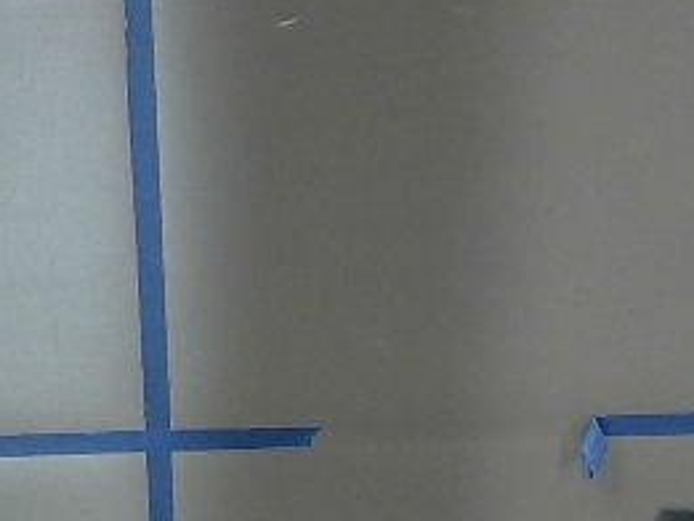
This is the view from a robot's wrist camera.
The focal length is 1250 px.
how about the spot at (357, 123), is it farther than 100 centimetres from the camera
no

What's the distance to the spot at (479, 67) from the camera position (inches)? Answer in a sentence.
Along the camera's viewing axis, the spot at (479, 67) is 17.0 inches out.

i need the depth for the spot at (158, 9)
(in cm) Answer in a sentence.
From the lens, the spot at (158, 9) is about 41.1 centimetres away.

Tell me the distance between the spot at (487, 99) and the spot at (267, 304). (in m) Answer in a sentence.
As the crow flies, the spot at (487, 99) to the spot at (267, 304) is 0.108 metres.

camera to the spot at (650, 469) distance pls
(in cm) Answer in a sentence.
Measured from the camera, the spot at (650, 469) is 50.6 centimetres away.

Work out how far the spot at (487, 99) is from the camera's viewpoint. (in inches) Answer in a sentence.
Relative to the camera, the spot at (487, 99) sits at a depth of 17.2 inches.

